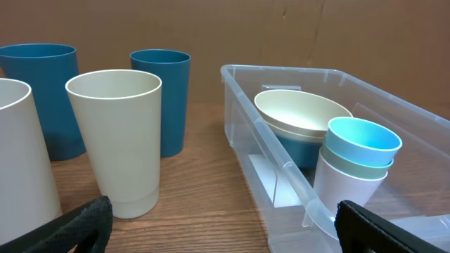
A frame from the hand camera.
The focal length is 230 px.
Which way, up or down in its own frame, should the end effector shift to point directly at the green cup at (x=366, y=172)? down
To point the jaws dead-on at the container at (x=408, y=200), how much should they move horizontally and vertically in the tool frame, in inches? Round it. 11 to the right; 7 down
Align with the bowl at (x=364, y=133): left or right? right
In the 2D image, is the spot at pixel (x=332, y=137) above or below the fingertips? above
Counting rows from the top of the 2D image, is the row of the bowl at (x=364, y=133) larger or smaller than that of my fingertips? smaller
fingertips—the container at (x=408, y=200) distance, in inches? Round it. 16
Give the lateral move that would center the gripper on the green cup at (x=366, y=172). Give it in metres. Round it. 0.15 to the right
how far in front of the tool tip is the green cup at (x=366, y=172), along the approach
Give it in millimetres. 127
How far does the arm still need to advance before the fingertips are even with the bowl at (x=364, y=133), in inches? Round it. 7
